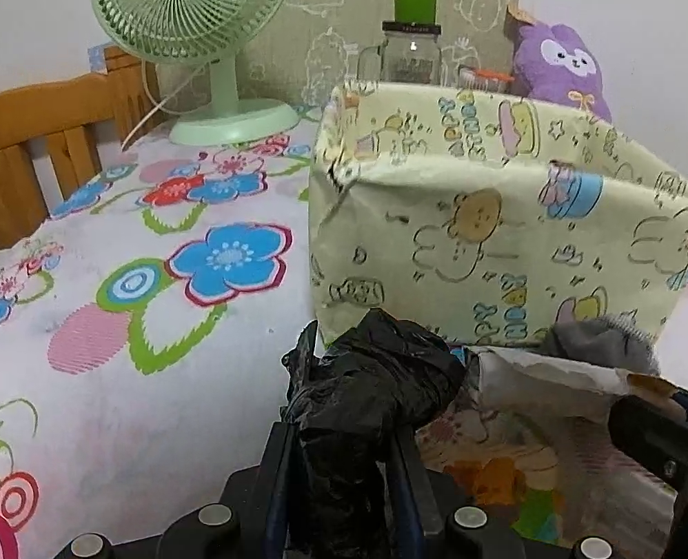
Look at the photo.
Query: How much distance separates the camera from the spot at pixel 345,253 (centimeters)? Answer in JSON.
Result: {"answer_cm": 16.5}
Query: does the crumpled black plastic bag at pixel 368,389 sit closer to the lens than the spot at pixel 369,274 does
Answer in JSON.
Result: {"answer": true}
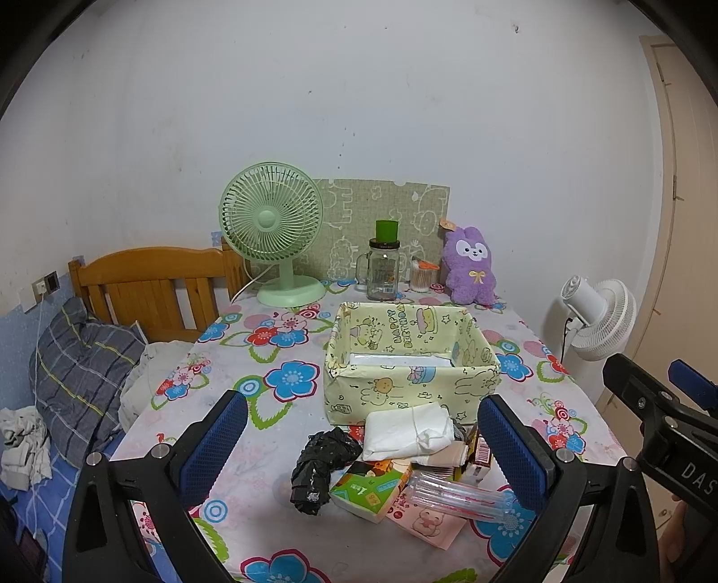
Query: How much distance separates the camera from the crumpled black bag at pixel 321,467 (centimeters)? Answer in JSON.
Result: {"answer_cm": 23.0}
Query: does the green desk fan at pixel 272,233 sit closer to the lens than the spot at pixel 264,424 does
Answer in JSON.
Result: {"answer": false}
